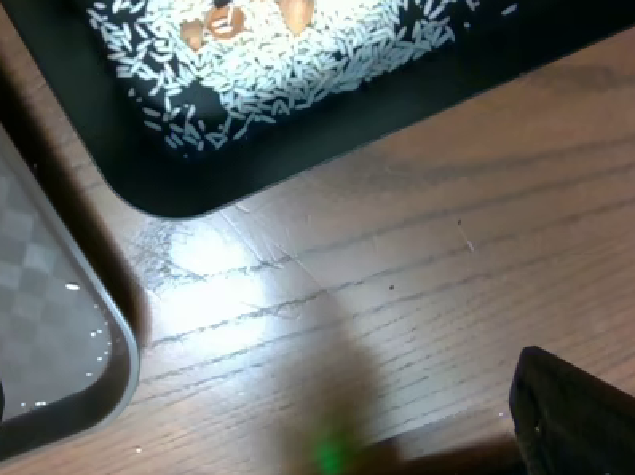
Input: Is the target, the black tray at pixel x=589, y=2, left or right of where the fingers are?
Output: right
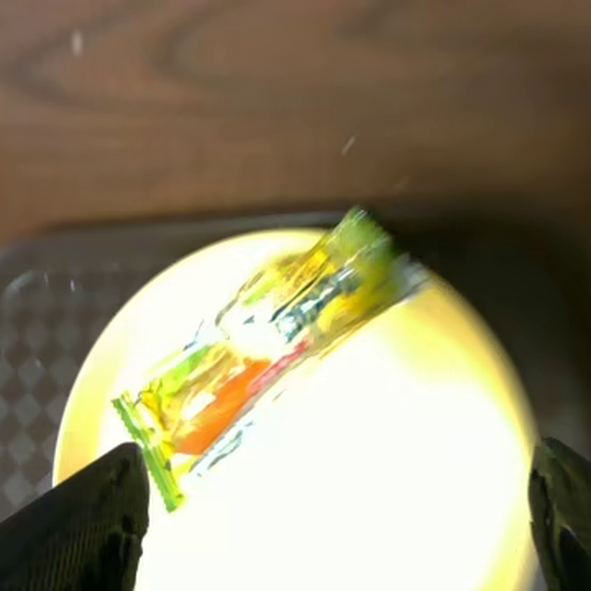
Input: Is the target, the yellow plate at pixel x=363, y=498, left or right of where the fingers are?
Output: right
